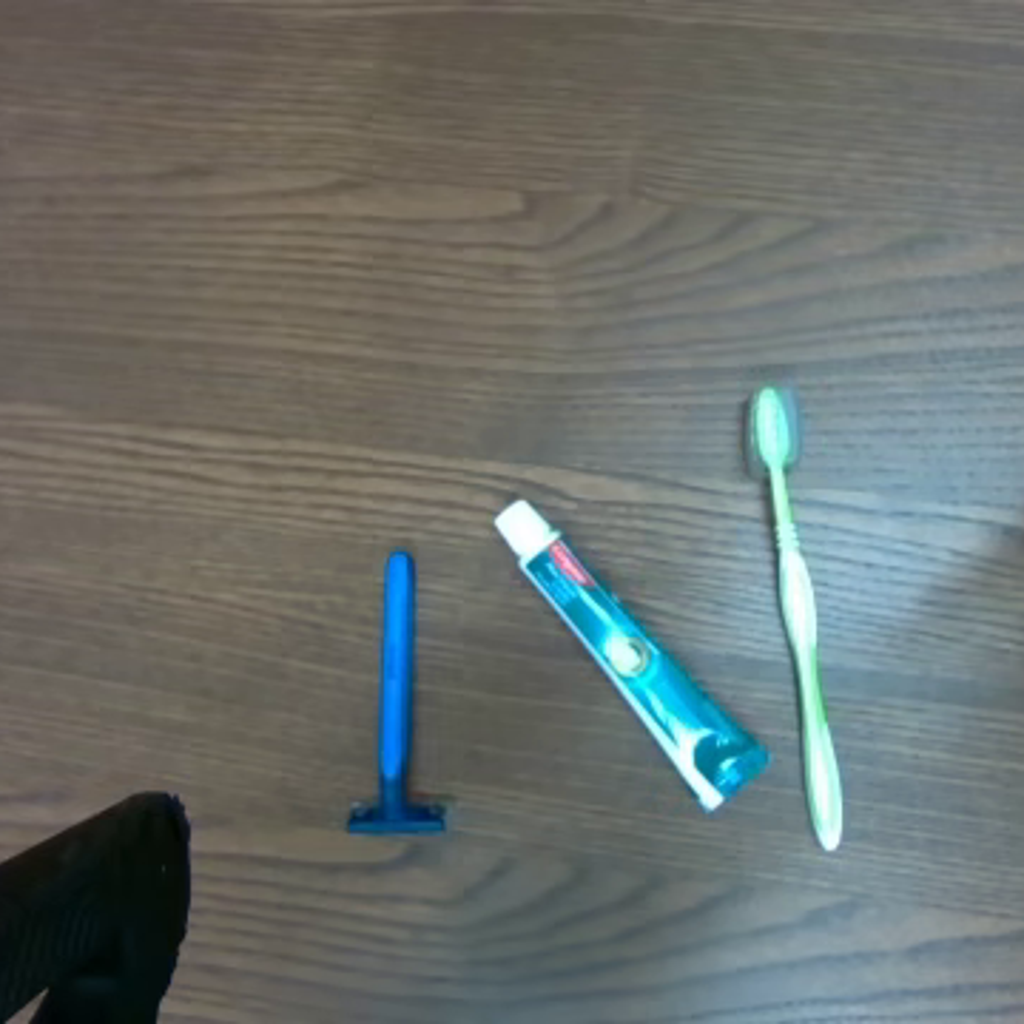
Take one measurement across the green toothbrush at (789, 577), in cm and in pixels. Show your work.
Physical size ~ 18.5 cm
Opposite edges: (766, 388), (822, 848)
Apparent size = sqrt((822 - 766)**2 + (848 - 388)**2) = 463 px
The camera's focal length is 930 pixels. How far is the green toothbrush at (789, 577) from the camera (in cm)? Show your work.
Depth = focal length * physical size / apparent size = 930 * 18.5 / 463 = 37.2 cm
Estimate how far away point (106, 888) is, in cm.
8.1
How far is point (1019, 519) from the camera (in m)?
0.39
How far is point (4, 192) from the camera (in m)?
0.42
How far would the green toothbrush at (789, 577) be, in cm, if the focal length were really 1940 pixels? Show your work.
Depth = focal length * physical size / apparent size = 1940 * 18.5 / 463 = 77.5 cm
